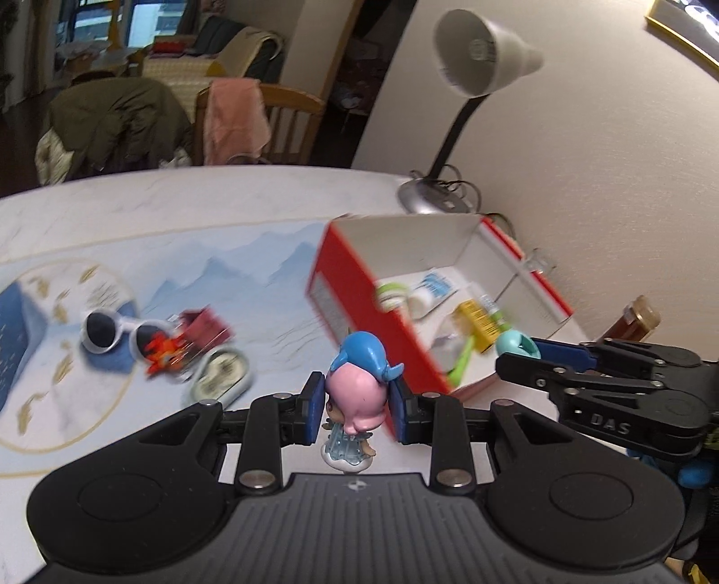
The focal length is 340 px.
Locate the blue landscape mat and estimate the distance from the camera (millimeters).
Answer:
(252, 270), 413 millimeters

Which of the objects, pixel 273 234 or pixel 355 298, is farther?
pixel 273 234

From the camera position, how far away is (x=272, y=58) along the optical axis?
1.57 m

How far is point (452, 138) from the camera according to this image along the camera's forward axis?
2.017ft

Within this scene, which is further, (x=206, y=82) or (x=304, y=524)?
(x=206, y=82)

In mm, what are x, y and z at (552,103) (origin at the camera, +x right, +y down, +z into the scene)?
(460, -462, 593)

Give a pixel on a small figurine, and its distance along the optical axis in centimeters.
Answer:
(357, 404), 13.3 centimeters

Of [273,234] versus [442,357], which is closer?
[442,357]

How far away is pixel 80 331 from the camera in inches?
10.63

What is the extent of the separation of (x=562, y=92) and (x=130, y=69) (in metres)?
3.39

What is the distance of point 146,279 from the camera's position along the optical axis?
0.35m

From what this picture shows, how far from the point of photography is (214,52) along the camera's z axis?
2.18m

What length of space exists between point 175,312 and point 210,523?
0.34 m

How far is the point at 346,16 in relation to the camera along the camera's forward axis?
1.51 metres

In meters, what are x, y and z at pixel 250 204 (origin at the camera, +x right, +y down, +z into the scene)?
(-0.170, -0.153, 0.506)

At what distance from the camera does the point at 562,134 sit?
0.60m

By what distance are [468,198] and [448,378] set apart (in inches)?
24.60

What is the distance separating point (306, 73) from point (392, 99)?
3.657 feet

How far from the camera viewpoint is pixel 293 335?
369 millimetres
